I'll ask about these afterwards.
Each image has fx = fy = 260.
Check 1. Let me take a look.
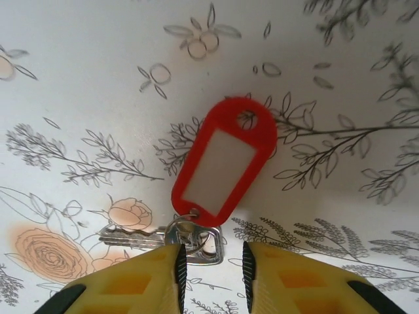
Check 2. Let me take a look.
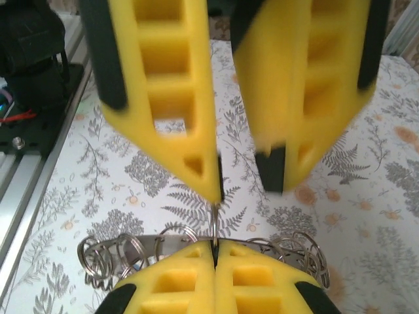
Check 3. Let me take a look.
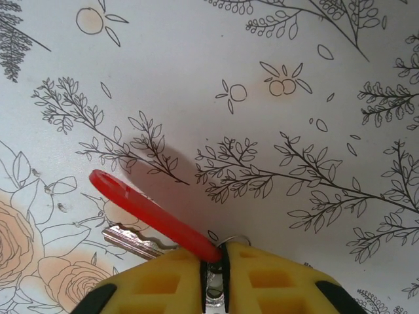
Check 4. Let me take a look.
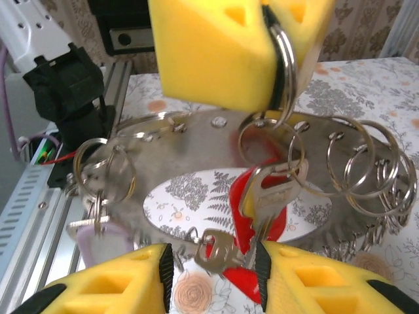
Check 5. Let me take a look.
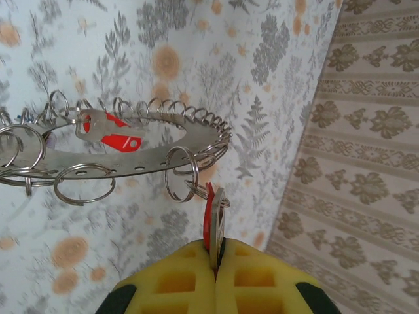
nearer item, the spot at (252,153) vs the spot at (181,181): spot at (181,181)
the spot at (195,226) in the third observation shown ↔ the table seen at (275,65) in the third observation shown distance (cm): 6.3
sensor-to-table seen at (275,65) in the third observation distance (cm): 8.3
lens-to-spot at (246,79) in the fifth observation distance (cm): 43.5
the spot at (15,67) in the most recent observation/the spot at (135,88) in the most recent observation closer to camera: spot at (15,67) in the most recent observation
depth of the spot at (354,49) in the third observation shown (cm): 8.2
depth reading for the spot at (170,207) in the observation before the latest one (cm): 33.8
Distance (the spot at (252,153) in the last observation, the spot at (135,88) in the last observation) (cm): 26.3
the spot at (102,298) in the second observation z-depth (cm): 23.5
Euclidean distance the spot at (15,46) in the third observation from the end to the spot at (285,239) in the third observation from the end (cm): 11.4
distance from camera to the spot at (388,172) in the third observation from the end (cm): 9.1
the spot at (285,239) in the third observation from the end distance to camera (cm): 9.6
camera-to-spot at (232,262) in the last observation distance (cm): 7.3
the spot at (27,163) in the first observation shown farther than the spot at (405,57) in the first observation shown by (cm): 3.6
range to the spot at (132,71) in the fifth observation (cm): 30.2
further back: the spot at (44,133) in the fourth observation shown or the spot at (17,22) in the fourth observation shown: spot at (44,133) in the fourth observation shown
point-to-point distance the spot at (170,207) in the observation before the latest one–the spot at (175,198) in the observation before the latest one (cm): 1.7
